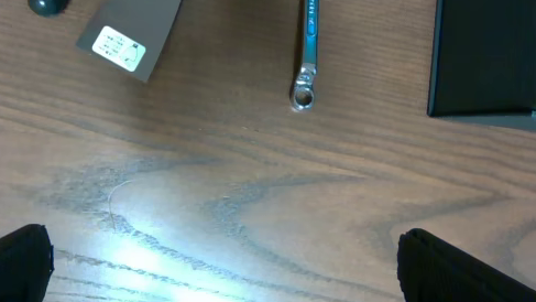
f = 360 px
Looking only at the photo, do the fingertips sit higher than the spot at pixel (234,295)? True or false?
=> True.
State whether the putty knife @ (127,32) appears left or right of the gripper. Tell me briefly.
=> Going by the photo, left.
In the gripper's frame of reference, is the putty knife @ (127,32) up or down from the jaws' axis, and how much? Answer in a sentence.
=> Move 2.2 cm up.
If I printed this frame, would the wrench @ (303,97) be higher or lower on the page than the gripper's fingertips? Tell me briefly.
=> In the frame, the wrench @ (303,97) appears higher than the gripper's fingertips.
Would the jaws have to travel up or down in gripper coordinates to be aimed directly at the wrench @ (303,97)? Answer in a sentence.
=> Shift down.
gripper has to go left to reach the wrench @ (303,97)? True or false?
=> False.
